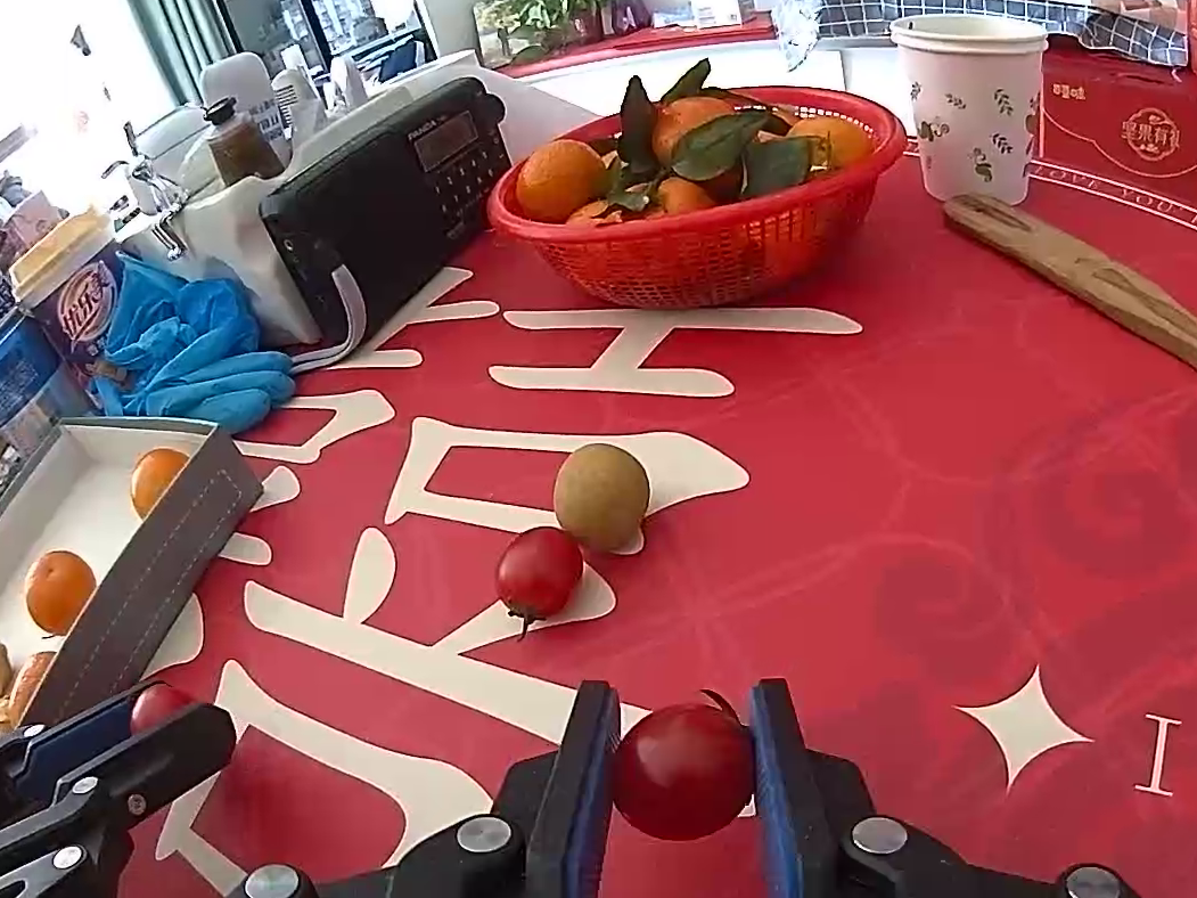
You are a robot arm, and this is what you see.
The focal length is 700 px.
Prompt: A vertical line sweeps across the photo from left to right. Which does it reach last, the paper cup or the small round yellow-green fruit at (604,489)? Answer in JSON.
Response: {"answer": "the paper cup"}

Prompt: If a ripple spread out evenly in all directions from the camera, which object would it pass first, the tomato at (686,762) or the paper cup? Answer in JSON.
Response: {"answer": "the tomato"}

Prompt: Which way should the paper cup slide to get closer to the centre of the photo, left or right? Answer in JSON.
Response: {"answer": "left"}

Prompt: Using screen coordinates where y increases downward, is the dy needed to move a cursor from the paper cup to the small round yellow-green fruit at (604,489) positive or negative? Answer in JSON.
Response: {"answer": "positive"}

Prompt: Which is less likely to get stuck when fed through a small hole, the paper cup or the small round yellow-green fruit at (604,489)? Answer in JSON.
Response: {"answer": "the small round yellow-green fruit"}

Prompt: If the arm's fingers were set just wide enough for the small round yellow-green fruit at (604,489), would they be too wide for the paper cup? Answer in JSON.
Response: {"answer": "no"}

